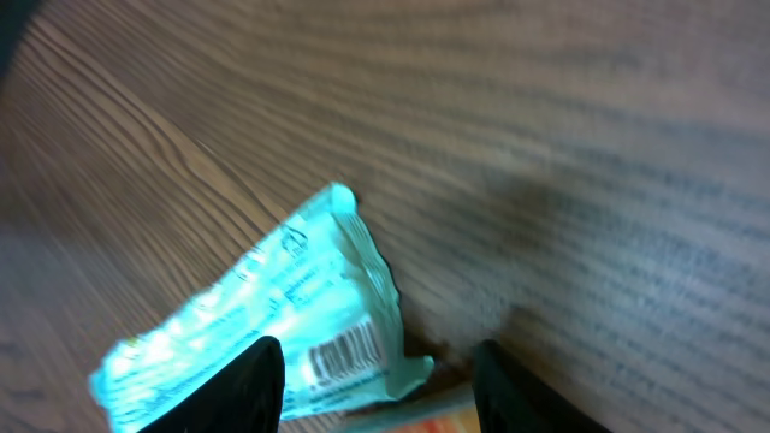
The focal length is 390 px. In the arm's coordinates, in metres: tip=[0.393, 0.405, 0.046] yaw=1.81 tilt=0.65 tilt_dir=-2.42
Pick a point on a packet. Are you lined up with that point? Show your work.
Packet: pixel (306, 292)
Spot straight below the gripper: (428, 328)
Offset right in the picture: about -0.038 m
Offset up in the picture: about 0.013 m
Picture right, in the arm's axes = (cos(yaw), sin(yaw)) = (cos(1.81), sin(1.81)) = (-0.237, 0.972)
Picture up, in the arm's axes = (-sin(yaw), cos(yaw)) = (-0.972, -0.237)
Move = offset right * picture right + offset up * picture up = -0.038 * (-0.237, 0.972) + 0.013 * (-0.972, -0.237) = (-0.004, -0.040) m
Goal = tip + move = (0.393, 0.405) + (-0.004, -0.040) = (0.389, 0.365) m
Length of the move = sqrt((-0.004)^2 + (-0.040)^2) = 0.040 m
Lined up (within 0.02 m)? 0.040 >= 0.02, so no
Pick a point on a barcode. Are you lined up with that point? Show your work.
Barcode: pixel (345, 355)
Spot straight below the gripper: (428, 328)
Offset right in the picture: about -0.023 m
Offset up in the picture: about -0.008 m
Picture right, in the arm's axes = (cos(yaw), sin(yaw)) = (cos(1.81), sin(1.81)) = (-0.237, 0.972)
Picture up, in the arm's axes = (-sin(yaw), cos(yaw)) = (-0.972, -0.237)
Move = offset right * picture right + offset up * picture up = -0.023 * (-0.237, 0.972) + (-0.008) * (-0.972, -0.237) = (0.013, -0.020) m
Goal = tip + move = (0.393, 0.405) + (0.013, -0.020) = (0.406, 0.385) m
Length of the move = sqrt(0.013^2 + (-0.020)^2) = 0.024 m
Lined up (within 0.02 m)? 0.024 >= 0.02, so no
